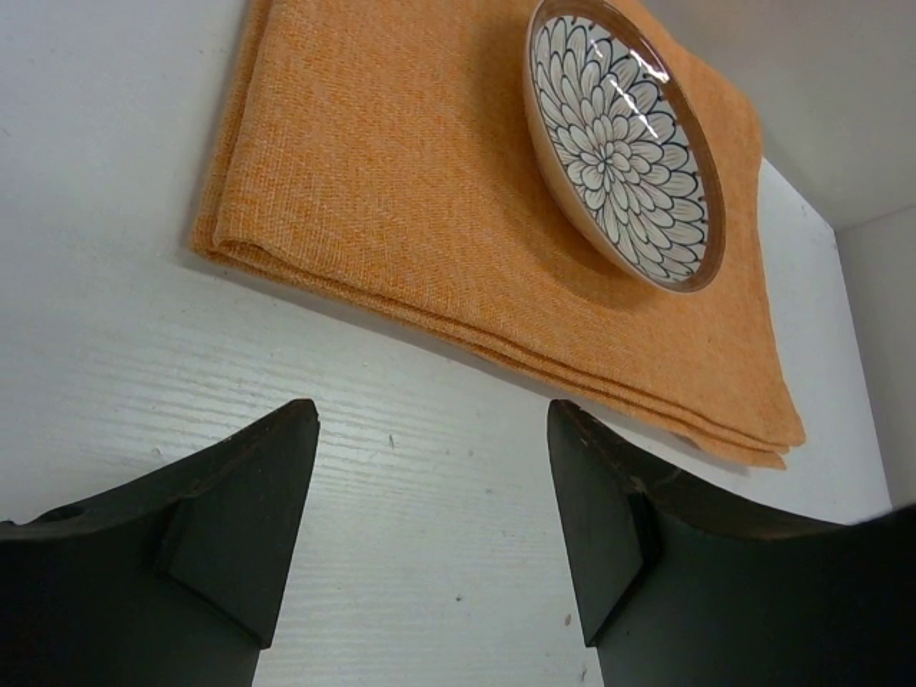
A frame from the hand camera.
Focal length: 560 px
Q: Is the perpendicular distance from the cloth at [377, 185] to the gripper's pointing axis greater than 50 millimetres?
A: No.
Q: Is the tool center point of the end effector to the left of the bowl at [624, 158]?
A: Yes.
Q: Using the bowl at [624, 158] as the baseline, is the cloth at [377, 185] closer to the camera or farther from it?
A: Closer.
